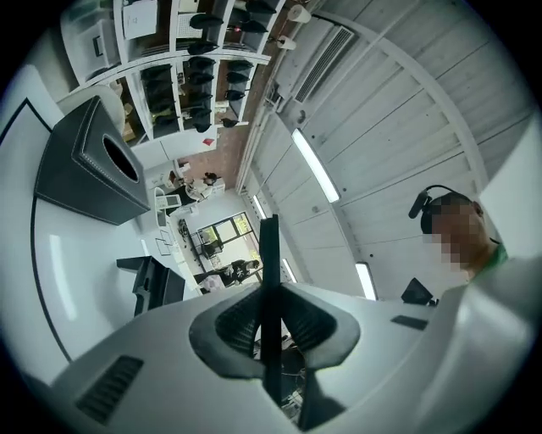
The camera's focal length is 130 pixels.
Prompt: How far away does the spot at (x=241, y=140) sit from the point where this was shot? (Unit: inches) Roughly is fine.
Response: Approximately 123 inches.

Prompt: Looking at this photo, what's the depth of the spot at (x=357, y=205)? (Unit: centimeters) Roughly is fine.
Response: I'd estimate 179 centimeters.

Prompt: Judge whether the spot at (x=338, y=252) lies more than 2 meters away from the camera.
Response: yes

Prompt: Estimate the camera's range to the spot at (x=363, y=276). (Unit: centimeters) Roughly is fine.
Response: It's roughly 164 centimeters from the lens.

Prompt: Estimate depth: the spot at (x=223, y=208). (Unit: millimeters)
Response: Roughly 5092 millimeters.

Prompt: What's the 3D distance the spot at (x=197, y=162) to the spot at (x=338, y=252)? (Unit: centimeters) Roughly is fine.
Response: Best guess: 416 centimeters.

